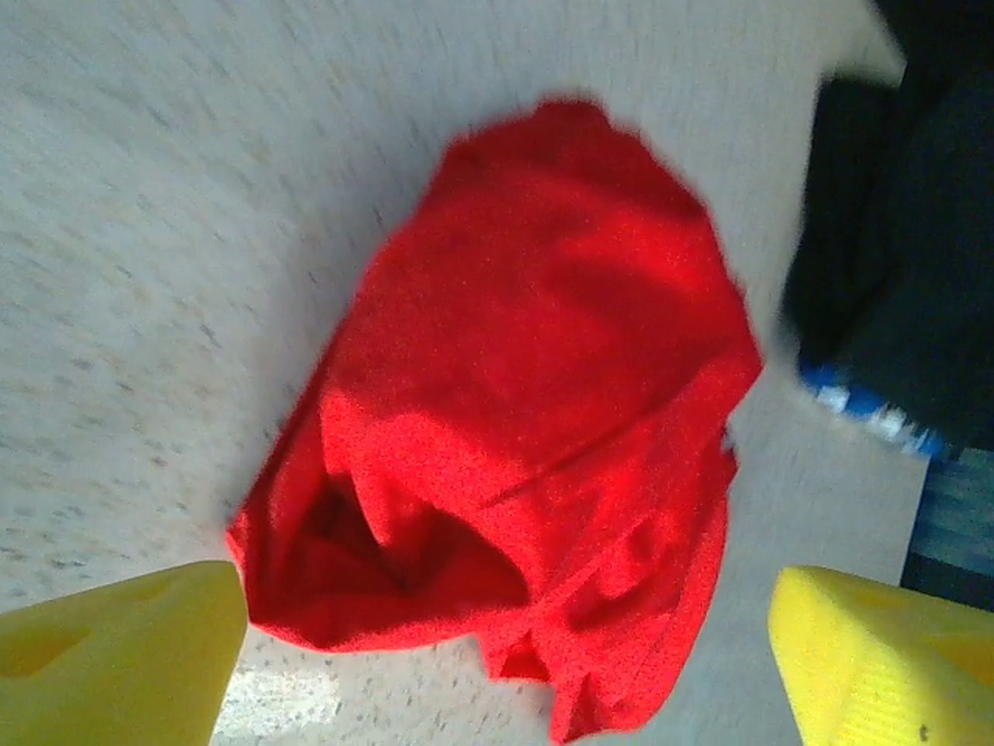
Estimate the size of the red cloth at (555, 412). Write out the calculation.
True size ~ 16.1 cm
Edge pixels: (433, 640), (678, 184)
Apparent size = sqrt((678 - 433)**2 + (640 - 184)**2) = 518 px
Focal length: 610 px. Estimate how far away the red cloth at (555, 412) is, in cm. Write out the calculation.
Distance from the camera = focal length * true size / apparent size = 610 * 16.1 / 518 = 19.0 cm
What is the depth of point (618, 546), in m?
0.240
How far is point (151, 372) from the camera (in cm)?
19.2
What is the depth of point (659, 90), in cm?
32.2
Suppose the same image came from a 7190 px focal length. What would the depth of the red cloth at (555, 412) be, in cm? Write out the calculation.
Distance from the camera = focal length * true size / apparent size = 7190 * 16.1 / 518 = 223.5 cm
